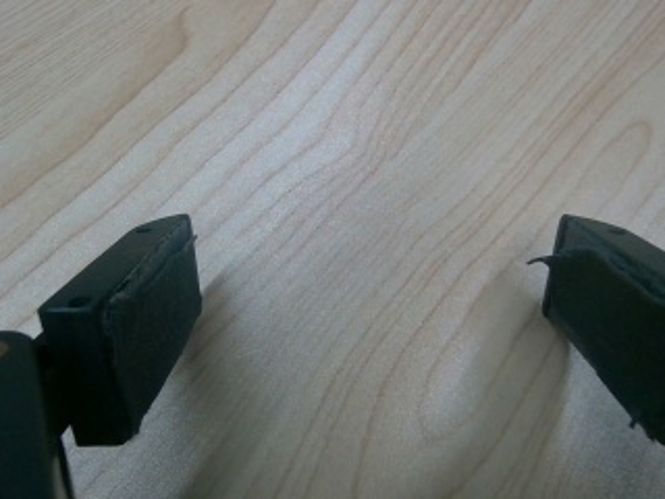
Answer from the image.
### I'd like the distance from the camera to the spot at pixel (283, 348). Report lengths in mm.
100mm.

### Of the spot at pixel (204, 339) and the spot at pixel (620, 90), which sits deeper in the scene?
The spot at pixel (620, 90).

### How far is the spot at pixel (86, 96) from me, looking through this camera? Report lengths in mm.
128mm.

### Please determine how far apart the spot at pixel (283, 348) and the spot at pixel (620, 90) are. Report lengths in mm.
120mm.

